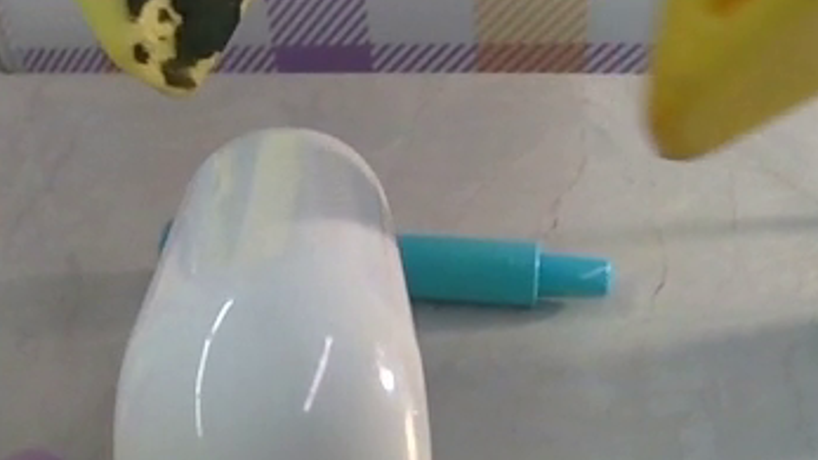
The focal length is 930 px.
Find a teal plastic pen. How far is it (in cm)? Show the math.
Location: (446, 270)
Endpoints: (502, 305), (506, 241)
Span in pixels = √((506 − 502)² + (305 − 241)²) = 64 px
Actual span ≈ 3.2 cm
Distance = focal length × actual span / span in pixels = 930 × 3.2 / 64 = 46.5 cm
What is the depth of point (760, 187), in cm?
52.7
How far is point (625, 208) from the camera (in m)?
0.529
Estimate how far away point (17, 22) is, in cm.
88.0
